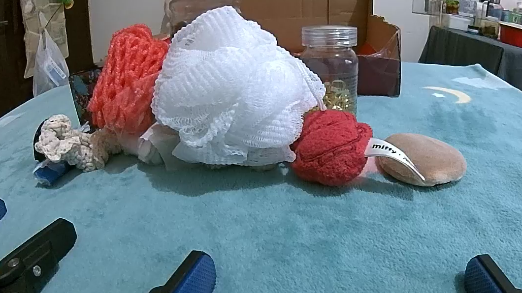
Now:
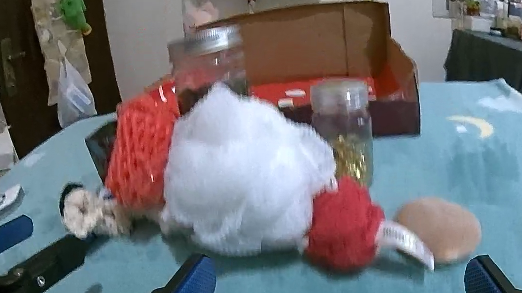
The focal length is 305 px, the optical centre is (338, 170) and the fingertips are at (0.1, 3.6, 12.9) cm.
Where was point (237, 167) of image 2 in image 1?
[234, 67]
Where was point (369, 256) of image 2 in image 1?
[358, 167]
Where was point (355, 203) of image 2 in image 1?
[344, 121]
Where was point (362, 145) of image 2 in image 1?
[346, 89]
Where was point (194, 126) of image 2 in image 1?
[192, 35]
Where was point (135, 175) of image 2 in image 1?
[122, 93]
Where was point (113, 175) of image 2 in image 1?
[97, 94]
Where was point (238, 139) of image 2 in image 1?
[236, 45]
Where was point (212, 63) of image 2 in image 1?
out of view
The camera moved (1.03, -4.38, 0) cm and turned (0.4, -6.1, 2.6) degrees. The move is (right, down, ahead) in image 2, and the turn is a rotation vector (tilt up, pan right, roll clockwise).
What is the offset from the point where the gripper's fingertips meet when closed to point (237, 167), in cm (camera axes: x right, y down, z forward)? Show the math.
Match in image 1: (234, 67)
Lens distortion: too large to triangulate
Depth ≈ 13.4 cm
Right of the camera ≈ -4.6 cm
Down from the camera ≈ -0.1 cm
From the fingertips = (right, down, depth) − fingertips = (-4.6, -0.1, 13.4) − (0.1, 3.6, 12.9) = (-4.7, -3.7, 0.5) cm
Would the fingertips close on that exact spot? no
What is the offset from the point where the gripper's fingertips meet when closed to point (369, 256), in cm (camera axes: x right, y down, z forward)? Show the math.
Match in image 1: (358, 167)
Lens distortion: small
Without the rotation = (358, 167) rotated by (-0.4, 6.1, -2.6) degrees = (391, 167)
Shift in y = 167 − 256 = -89 px
Pixels from centre = 167 − 170 = -3 px
Depth = (focal length × move down − pixels from centre × move ahead) ÷ shift = (305 × (-4.38) − (-3) × 0) ÷ (-89) = (-1335.9 − 0) ÷ (-89) = -1335.9 ÷ (-89) = 15.0 cm
Right of the camera ≈ 1.6 cm
Down from the camera ≈ 4.4 cm
From the fingertips = (right, down, depth) − fingertips = (1.6, 4.4, 15.0) − (0.1, 3.6, 12.9) = (1.5, 0.8, 2.1) cm
Would the fingertips close on that exact spot? no
